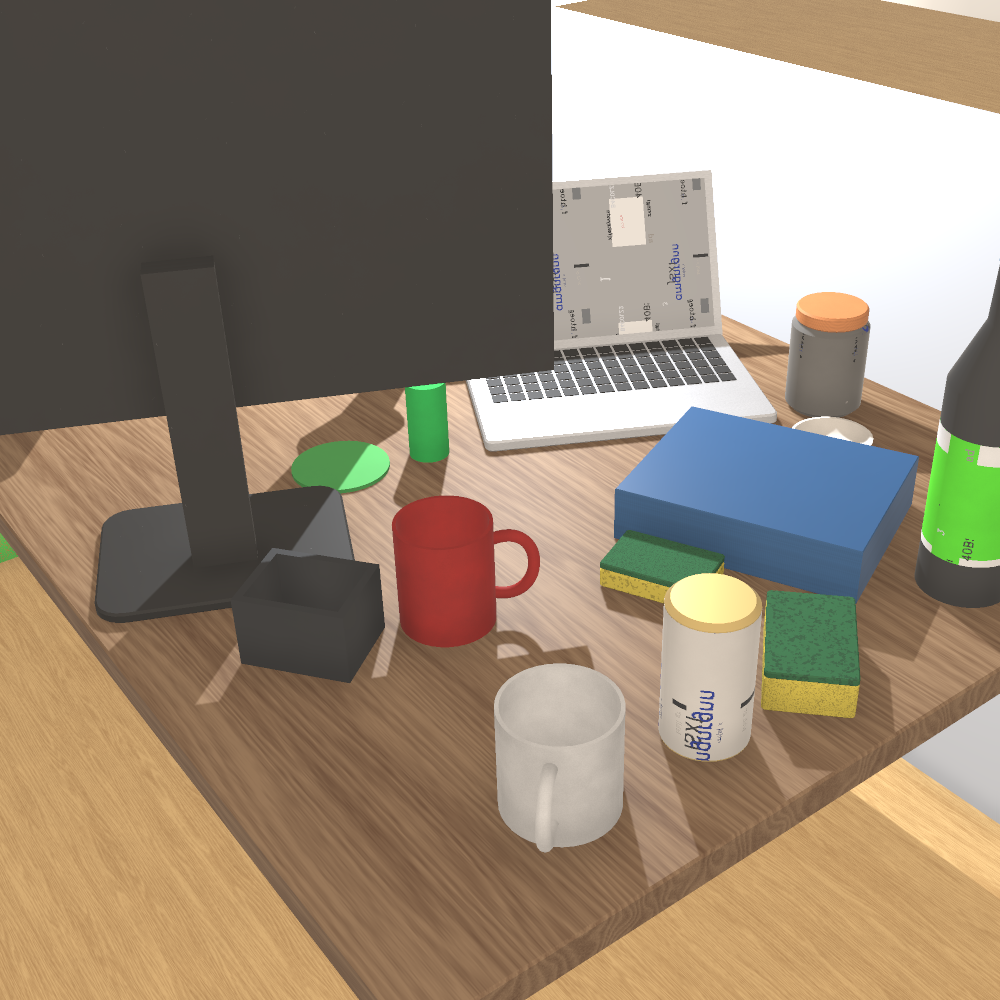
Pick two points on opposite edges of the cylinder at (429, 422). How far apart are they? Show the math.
Real size ≈ 3.8 cm
Opposite edges: (408, 424), (447, 422)
Apparent size = √((447 − 408)² + (424 − 422)²) = 39 px
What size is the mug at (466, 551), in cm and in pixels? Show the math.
Real size ≈ 11.6 cm
Opposite edges: (462, 497), (474, 641)
Apparent size = √((474 − 462)² + (641 − 497)²) = 144 px
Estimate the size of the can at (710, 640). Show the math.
Real size ≈ 13.3 cm
Opposite edges: (705, 761), (714, 573)
Apparent size = √((714 − 705)² + (761 − 573)²) = 188 px
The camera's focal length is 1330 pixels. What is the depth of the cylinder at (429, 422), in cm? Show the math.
Distance from the camera = focal length × real size ÷ apparent size = 1330 × 3.8 ÷ 39 = 129.6 cm
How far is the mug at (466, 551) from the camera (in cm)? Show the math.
Distance from the camera = focal length × real size ÷ apparent size = 1330 × 11.6 ÷ 144 = 107.1 cm
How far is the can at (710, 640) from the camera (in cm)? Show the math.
Distance from the camera = focal length × real size ÷ apparent size = 1330 × 13.3 ÷ 188 = 94.1 cm
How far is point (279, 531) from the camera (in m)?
1.192
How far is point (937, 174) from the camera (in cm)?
150.4
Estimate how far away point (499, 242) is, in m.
1.078
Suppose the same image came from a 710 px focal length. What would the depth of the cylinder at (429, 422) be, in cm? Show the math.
Distance from the camera = focal length × real size ÷ apparent size = 710 × 3.8 ÷ 39 = 69.2 cm
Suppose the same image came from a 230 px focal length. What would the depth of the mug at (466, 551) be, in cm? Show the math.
Distance from the camera = focal length × real size ÷ apparent size = 230 × 11.6 ÷ 144 = 18.5 cm
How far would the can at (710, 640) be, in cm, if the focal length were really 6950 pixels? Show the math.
Distance from the camera = focal length × real size ÷ apparent size = 6950 × 13.3 ÷ 188 = 491.7 cm
